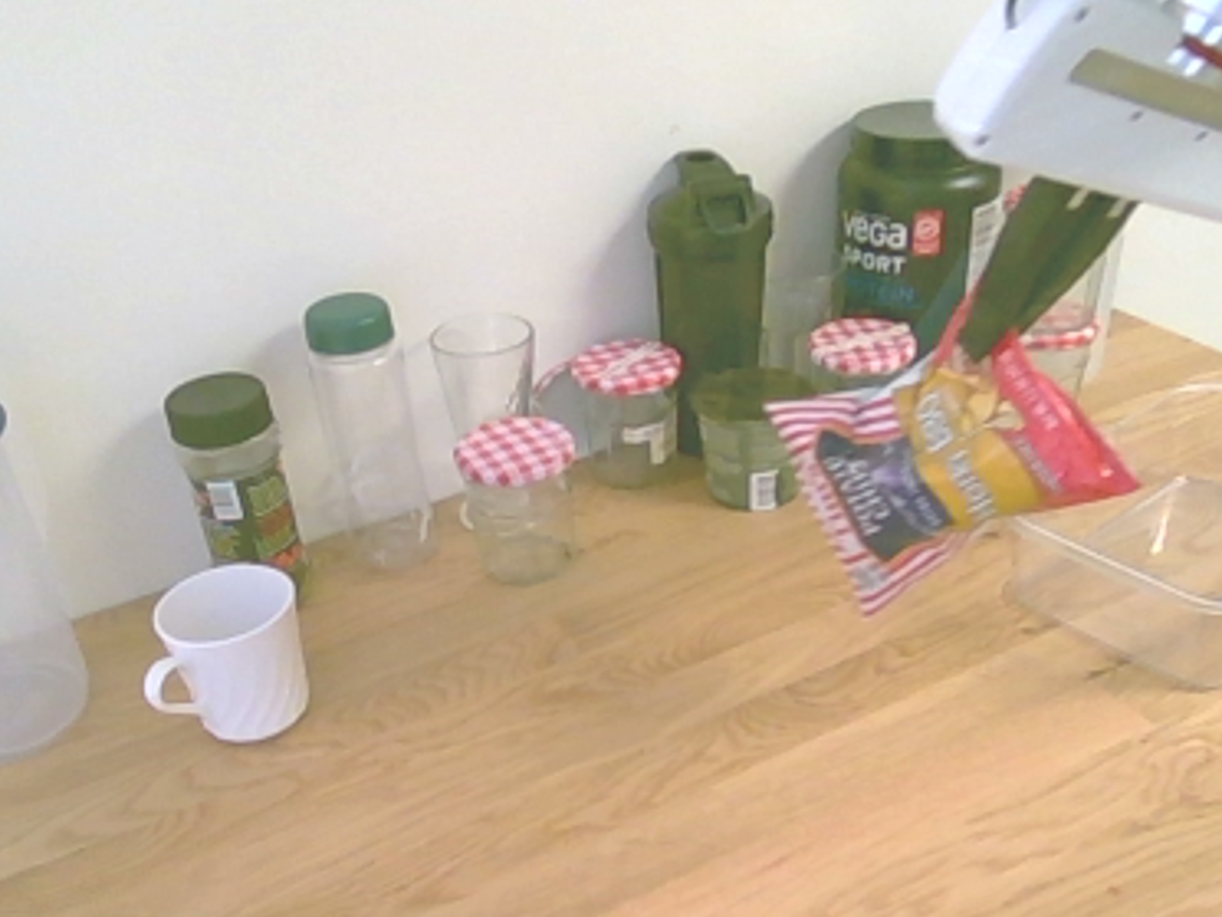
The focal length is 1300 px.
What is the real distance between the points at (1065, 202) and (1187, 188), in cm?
6.1
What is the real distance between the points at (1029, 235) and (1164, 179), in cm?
6.0
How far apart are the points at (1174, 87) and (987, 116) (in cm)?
9.3
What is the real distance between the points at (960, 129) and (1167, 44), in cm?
8.7
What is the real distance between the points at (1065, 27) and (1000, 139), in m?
0.05
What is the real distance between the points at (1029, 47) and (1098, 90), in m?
0.05
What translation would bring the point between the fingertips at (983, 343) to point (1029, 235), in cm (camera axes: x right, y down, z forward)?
0.7, -3.9, -5.0
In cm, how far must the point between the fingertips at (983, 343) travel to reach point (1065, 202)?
8.7
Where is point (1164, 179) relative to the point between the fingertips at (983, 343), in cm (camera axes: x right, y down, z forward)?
6.0, -5.7, -7.0
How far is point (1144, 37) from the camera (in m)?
0.51
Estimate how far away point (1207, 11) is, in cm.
50.1
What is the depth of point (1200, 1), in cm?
50.1
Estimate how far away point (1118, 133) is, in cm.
54.6
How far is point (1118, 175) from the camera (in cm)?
56.6
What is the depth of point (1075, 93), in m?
0.52
